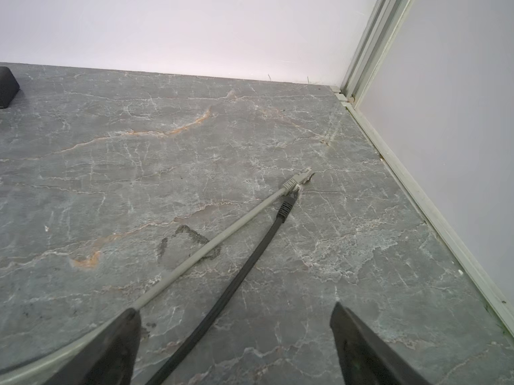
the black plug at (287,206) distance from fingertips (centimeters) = 13
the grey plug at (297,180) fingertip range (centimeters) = 16
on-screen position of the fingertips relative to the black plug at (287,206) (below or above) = below
